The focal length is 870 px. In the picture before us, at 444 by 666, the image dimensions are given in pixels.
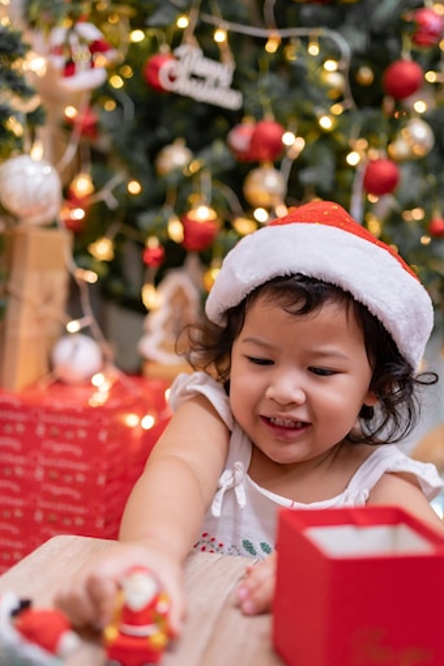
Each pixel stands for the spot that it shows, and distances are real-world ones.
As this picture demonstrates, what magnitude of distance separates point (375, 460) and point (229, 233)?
1.21 meters

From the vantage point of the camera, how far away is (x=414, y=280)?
1.11 m

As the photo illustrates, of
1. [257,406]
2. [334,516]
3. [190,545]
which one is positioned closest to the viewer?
[334,516]

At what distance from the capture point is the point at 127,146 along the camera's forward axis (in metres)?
2.34

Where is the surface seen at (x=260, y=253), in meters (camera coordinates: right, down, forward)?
(0.05, -0.10, 1.09)

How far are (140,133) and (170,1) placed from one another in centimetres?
38

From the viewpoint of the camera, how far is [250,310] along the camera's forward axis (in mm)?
1091

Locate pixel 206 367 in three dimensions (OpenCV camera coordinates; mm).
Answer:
(-23, 52, 1305)

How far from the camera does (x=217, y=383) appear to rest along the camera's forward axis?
1195mm

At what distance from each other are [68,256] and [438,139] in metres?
1.27

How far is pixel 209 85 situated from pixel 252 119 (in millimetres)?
151

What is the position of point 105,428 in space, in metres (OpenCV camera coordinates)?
(-0.24, 0.20, 1.81)

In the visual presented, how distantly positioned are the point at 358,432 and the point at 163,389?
0.97m

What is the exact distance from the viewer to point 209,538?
3.84ft

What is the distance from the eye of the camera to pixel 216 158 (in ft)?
7.34

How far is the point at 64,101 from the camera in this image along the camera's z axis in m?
2.30

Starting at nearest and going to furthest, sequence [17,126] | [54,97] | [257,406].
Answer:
[257,406] → [17,126] → [54,97]

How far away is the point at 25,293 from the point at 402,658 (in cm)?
151

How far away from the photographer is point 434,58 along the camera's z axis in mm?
2569

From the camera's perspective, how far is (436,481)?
1.09 meters

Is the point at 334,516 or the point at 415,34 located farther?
the point at 415,34

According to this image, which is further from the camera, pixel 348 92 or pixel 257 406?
pixel 348 92

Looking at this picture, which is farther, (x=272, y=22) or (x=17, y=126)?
(x=272, y=22)
